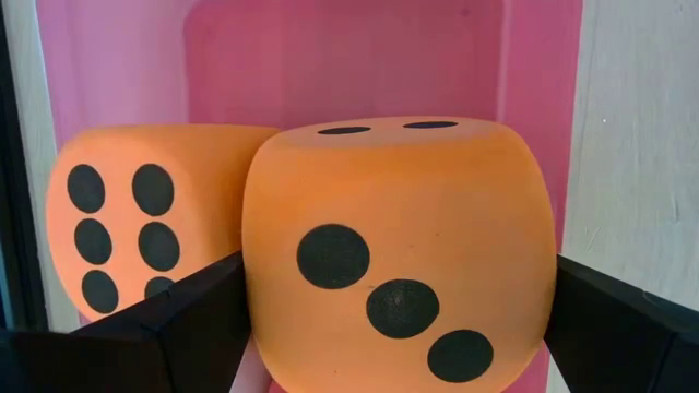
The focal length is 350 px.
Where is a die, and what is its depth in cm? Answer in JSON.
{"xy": [399, 241], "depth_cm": 7.8}
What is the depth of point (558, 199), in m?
0.173
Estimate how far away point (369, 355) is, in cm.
8.7
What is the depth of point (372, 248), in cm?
7.9
